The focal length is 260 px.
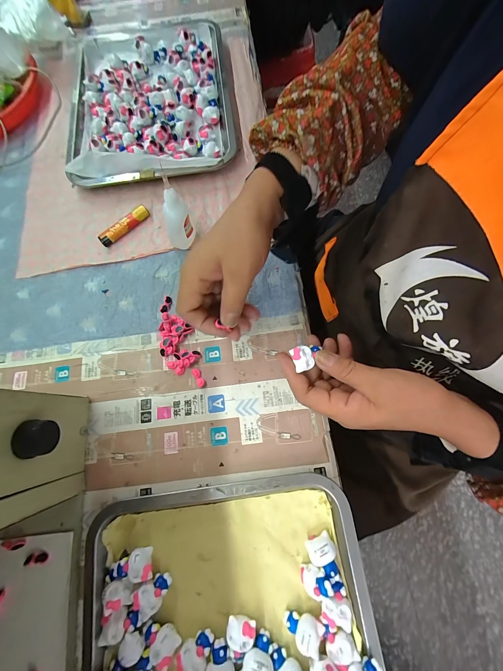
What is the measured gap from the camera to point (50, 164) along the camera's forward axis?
41.9 centimetres

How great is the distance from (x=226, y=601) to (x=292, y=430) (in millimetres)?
173

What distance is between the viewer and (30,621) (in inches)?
9.76

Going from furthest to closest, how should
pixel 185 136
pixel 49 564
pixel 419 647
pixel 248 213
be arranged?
pixel 419 647 → pixel 185 136 → pixel 49 564 → pixel 248 213

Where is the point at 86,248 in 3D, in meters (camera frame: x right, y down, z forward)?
(-0.240, -0.126, 0.376)

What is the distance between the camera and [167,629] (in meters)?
0.241

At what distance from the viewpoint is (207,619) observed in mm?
249

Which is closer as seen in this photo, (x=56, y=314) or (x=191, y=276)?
(x=191, y=276)

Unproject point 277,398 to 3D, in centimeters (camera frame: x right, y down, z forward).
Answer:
(3.0, 7.4, 30.5)

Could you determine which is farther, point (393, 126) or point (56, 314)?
point (56, 314)

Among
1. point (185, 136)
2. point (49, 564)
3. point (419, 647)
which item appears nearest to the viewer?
point (49, 564)

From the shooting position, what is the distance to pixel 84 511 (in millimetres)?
283

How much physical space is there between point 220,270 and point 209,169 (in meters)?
0.236

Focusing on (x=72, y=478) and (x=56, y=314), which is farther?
(x=56, y=314)

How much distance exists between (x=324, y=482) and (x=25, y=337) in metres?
0.408

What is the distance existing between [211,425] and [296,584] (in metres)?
0.171

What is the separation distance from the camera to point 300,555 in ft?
0.845

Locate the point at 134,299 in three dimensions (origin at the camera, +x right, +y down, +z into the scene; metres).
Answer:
(-0.159, -0.048, 0.351)

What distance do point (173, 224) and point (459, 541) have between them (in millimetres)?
1265

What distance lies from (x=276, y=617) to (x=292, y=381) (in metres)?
0.225

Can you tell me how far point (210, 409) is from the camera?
12.00 inches

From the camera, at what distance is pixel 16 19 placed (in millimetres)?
413

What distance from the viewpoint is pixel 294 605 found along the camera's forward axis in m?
0.246
